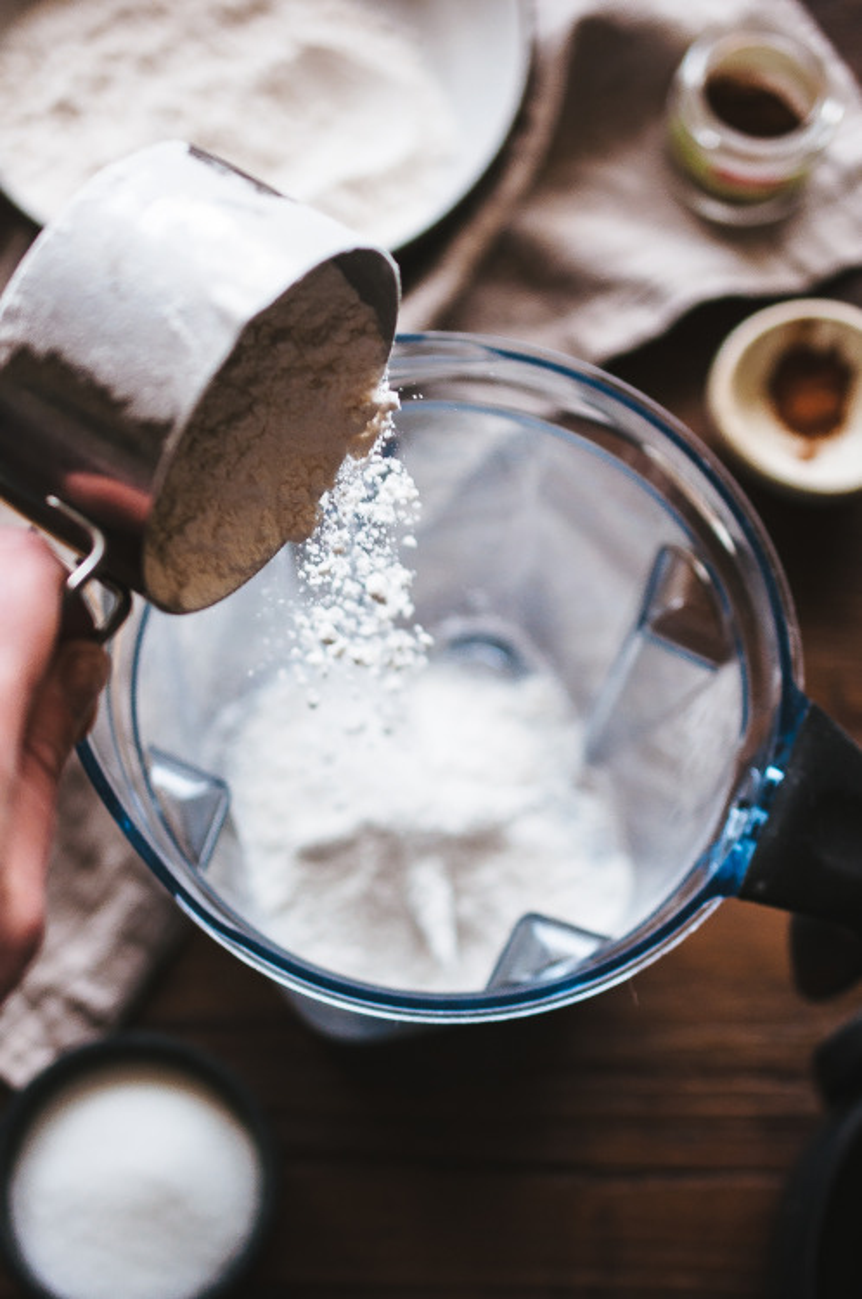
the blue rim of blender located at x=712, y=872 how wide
roughly 15.4 centimetres

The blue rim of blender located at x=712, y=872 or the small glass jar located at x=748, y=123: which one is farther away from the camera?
It's the small glass jar.

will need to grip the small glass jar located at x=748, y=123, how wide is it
Close to 5.0 centimetres.

